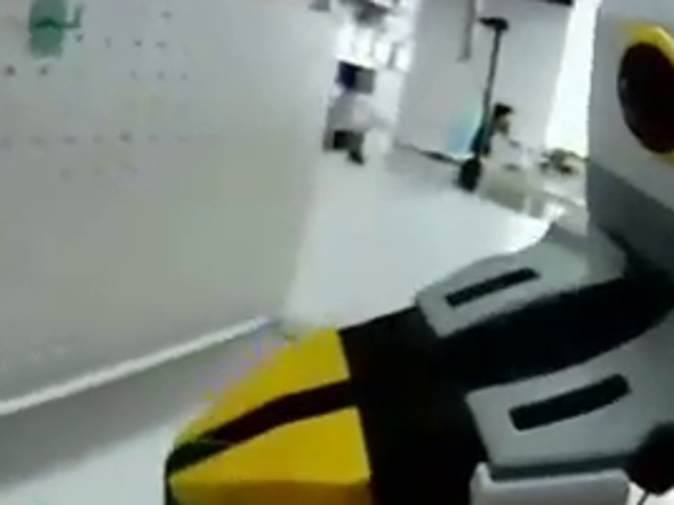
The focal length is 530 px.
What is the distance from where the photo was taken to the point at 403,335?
0.417 feet

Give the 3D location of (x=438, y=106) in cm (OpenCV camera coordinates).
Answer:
(107.9, -144.2, 521.2)

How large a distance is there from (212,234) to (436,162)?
6.422ft

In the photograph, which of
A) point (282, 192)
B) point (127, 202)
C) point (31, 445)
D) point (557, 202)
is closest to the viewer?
point (31, 445)

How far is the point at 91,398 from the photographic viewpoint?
42.9 centimetres

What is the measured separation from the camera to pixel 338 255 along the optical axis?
3.156 ft

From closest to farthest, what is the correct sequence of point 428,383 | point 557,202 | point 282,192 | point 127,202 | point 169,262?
point 428,383 < point 127,202 < point 169,262 < point 282,192 < point 557,202

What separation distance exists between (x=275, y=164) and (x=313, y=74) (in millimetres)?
110

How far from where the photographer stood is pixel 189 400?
1.538 ft

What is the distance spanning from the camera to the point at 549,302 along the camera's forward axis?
123 millimetres

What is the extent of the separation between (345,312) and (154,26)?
473mm

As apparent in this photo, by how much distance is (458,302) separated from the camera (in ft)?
0.43

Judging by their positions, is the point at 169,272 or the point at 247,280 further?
the point at 247,280

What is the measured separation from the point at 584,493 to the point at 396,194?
154.8cm

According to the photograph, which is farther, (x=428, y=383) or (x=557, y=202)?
(x=557, y=202)

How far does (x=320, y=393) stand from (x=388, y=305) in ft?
2.29

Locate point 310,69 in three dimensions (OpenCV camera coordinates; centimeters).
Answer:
(-2.1, -19.7, 55.7)

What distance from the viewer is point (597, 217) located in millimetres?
137

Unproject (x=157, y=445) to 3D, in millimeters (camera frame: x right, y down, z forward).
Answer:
(-142, 160, 400)

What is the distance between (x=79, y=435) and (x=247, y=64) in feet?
1.20

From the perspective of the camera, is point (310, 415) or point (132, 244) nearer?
point (310, 415)

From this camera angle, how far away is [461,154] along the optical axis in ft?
7.61

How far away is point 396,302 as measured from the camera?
826mm
